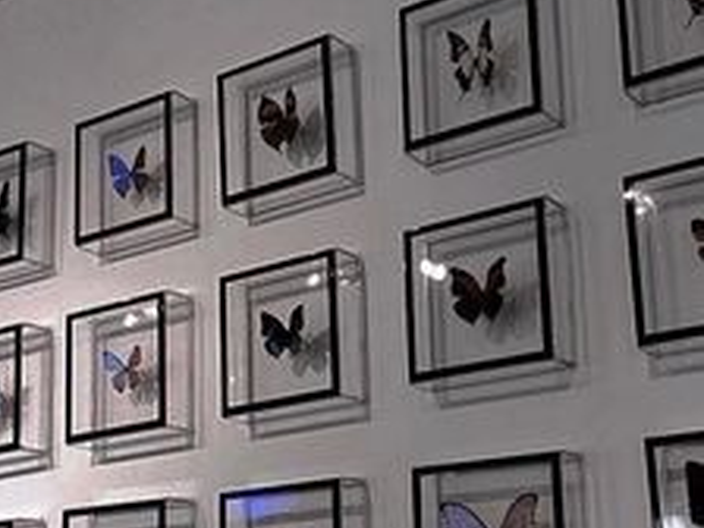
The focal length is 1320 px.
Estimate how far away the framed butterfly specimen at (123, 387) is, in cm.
207.2
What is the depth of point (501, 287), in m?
1.727
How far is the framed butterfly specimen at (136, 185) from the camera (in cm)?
214.3
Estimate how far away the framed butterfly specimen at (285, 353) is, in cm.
189.7
